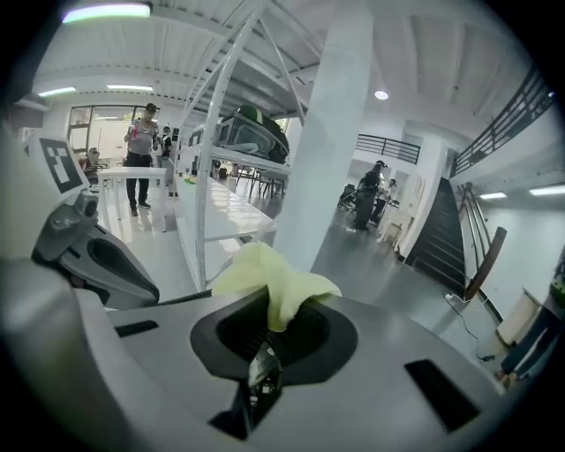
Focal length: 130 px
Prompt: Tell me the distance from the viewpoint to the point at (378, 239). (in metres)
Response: 2.360 m

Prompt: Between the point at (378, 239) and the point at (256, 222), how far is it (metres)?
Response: 2.628 m

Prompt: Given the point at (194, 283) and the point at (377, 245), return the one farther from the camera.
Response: the point at (377, 245)

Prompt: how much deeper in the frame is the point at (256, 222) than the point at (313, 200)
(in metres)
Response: 0.260 m

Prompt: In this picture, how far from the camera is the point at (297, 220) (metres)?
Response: 0.707 m

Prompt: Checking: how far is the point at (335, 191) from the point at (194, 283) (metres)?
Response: 1.251 m

